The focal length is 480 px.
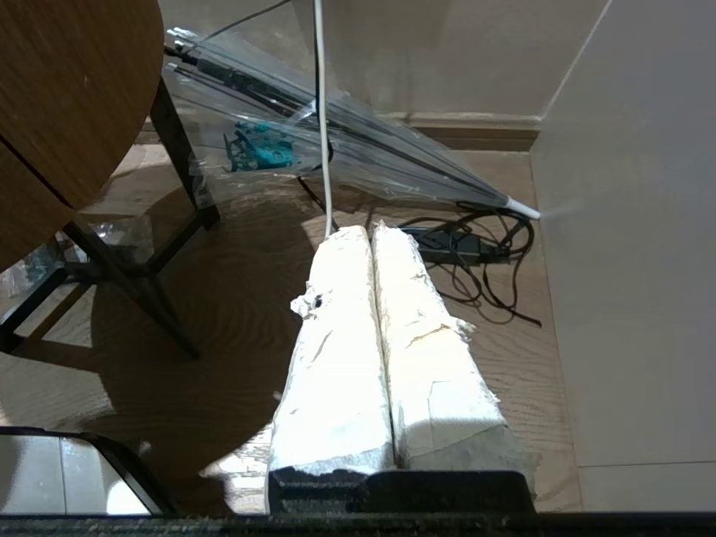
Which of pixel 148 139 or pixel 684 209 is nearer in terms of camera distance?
pixel 684 209

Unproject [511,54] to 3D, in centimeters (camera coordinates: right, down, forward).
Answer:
(21.0, -29.5, 67.7)

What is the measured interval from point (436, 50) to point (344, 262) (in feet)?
2.151

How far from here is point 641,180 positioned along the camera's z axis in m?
0.533

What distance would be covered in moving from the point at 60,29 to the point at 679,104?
51.6 cm

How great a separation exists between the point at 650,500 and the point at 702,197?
0.316 m

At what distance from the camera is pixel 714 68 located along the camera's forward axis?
16.91 inches

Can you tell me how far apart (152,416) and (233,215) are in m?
0.335

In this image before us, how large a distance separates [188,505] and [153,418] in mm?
128

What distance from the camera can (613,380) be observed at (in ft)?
1.923

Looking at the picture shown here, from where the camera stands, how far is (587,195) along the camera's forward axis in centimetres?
65.0

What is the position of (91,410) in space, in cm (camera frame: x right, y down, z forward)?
(-38.6, 20.6, 66.1)

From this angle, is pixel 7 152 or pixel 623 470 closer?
pixel 7 152

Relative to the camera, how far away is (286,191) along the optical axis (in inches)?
31.77

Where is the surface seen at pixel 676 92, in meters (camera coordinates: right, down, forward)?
(0.306, -0.170, 0.480)

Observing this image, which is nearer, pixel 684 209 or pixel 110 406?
pixel 684 209

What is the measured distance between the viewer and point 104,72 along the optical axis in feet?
0.903

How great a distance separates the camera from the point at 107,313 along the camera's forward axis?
0.713 m

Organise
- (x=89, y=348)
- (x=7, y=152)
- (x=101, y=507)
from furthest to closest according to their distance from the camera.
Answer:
(x=89, y=348)
(x=101, y=507)
(x=7, y=152)

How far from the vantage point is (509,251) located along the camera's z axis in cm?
78.7

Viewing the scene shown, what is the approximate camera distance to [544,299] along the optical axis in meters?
0.760

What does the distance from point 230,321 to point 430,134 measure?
0.466 meters

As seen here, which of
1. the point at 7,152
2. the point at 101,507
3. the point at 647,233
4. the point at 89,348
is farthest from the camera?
the point at 89,348
